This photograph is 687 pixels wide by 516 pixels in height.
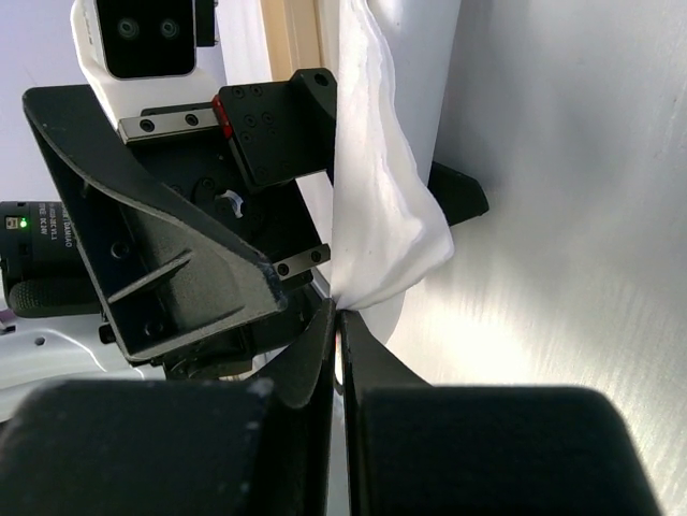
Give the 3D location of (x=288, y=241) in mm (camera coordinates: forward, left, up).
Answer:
(207, 28, 8)

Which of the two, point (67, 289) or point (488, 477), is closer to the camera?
point (488, 477)

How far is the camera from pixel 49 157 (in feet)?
0.473

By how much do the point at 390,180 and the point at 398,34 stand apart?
0.161ft

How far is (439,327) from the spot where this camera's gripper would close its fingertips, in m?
0.088

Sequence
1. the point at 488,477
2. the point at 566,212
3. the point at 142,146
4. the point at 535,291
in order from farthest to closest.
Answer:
the point at 142,146, the point at 535,291, the point at 566,212, the point at 488,477

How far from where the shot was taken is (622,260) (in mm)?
118

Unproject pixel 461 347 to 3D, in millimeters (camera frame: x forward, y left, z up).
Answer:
(205, -56, -44)

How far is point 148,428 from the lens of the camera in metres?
0.031

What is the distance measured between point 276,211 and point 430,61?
0.332 ft

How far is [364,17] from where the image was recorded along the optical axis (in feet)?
0.377

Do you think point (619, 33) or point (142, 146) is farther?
point (142, 146)

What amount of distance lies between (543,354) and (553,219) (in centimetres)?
5.2

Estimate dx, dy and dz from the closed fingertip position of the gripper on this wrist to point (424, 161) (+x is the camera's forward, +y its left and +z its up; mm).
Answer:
(12, -33, 55)

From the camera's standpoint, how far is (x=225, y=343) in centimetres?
36.5

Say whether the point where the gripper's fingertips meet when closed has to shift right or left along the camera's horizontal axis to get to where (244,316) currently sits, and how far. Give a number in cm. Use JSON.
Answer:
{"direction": "left", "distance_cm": 2.3}

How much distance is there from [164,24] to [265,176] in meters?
0.085

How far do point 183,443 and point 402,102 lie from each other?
12.8 cm

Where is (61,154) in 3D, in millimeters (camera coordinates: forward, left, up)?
(133, 91, 33)

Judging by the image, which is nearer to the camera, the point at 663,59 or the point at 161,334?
the point at 663,59

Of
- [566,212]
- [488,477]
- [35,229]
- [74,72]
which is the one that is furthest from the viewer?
[74,72]

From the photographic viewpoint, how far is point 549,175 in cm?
13.3

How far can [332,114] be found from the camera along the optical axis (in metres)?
0.194

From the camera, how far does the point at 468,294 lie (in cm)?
18.8

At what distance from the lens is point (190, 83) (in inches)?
8.14

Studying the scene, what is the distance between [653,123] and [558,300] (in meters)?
0.063

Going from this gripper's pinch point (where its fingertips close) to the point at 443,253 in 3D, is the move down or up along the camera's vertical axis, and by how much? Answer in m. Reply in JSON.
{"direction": "up", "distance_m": 0.019}
